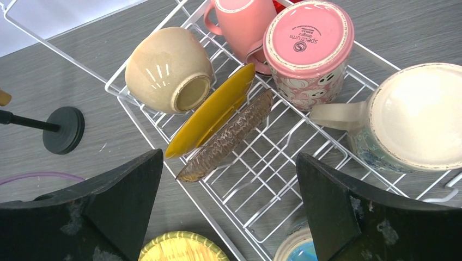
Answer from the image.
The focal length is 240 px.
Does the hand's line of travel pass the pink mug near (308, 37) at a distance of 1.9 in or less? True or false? false
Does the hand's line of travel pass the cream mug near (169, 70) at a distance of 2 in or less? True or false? false
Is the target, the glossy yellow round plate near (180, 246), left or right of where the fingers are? left
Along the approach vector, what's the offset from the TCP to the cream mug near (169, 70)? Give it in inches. 5.6 in
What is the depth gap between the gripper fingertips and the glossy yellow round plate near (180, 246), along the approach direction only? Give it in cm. 0.6 cm
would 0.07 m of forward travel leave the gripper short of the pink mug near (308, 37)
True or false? true
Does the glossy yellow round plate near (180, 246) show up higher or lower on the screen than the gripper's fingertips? lower
